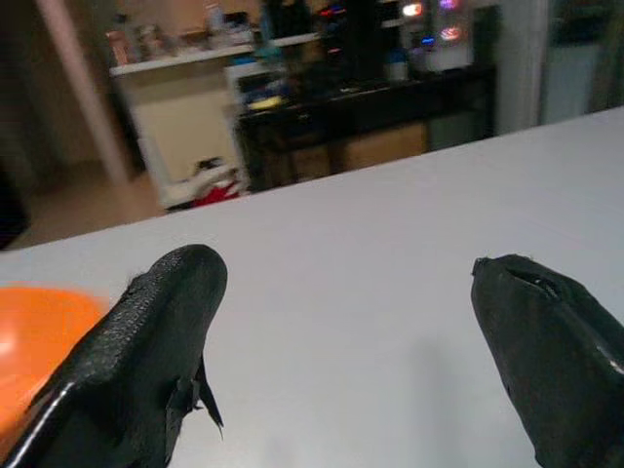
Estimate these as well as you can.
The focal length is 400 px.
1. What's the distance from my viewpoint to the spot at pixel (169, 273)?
0.077 m
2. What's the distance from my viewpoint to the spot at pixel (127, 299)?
0.071 m
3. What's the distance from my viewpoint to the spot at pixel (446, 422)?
0.217 m
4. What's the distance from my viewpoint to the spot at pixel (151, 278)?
0.075 m
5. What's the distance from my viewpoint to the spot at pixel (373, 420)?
0.229 m
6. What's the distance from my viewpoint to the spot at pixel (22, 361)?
0.313 m
